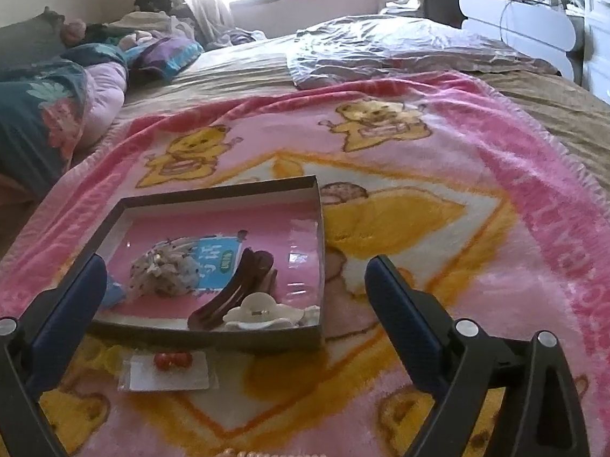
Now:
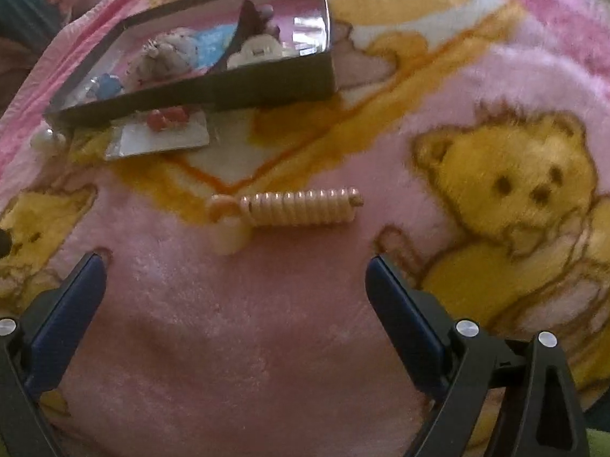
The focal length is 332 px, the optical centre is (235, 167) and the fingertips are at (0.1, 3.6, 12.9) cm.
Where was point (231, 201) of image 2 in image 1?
out of view
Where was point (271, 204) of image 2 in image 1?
out of view
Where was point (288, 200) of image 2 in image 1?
out of view
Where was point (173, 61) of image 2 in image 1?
[174, 282]
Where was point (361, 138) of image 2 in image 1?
[338, 400]
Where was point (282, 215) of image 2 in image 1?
out of view
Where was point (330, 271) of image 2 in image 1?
out of view
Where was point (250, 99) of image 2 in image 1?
[246, 348]
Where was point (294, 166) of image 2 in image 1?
[280, 424]
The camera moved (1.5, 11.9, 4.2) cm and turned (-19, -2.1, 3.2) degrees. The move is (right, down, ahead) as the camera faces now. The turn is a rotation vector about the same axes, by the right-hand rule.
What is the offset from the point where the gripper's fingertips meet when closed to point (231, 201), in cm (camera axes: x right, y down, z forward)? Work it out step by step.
Match in image 1: out of view, so can't triangulate
Estimated depth ≈ 17.8 cm
Right of the camera = (x − centre x) × depth ÷ focal length = (231 − 235) × 17.8 ÷ 332 = -0.2 cm
Down from the camera = (y − centre y) × depth ÷ focal length = (201 − 167) × 17.8 ÷ 332 = 1.8 cm
From the fingertips = (right, down, depth) − fingertips = (-0.2, 1.8, 17.8) − (0.1, 3.6, 12.9) = (-0.3, -1.8, 4.9) cm
If I closed now, would that point be between the fingertips? no
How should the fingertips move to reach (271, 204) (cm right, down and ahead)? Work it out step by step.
Match in image 1: out of view, so can't triangulate
Estimated depth ≈ 16.9 cm
Right of the camera = (x − centre x) × depth ÷ focal length = (271 − 235) × 16.9 ÷ 332 = 1.8 cm
Down from the camera = (y − centre y) × depth ÷ focal length = (204 − 167) × 16.9 ÷ 332 = 1.9 cm
From the fingertips = (right, down, depth) − fingertips = (1.8, 1.9, 16.9) − (0.1, 3.6, 12.9) = (1.7, -1.7, 4.0) cm
If I closed now, would that point be between the fingertips? no
